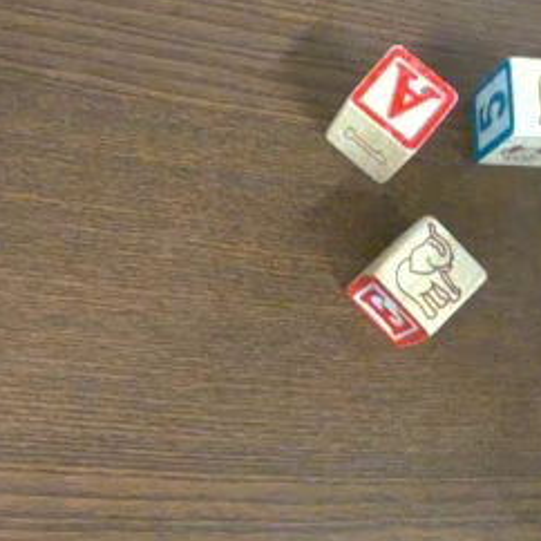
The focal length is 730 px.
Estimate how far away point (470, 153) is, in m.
0.29
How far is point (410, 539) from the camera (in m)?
0.26
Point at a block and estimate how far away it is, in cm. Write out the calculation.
Pixel: (399, 106)
Edges: (354, 160), (428, 68)
Size in the image = √((428 - 354)² + (160 - 68)²) = 118 px
Physical size ≈ 4.0 cm
Distance = focal length · physical size / size in the image = 730 · 4.0 / 118 = 24.7 cm
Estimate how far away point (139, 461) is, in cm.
25.4
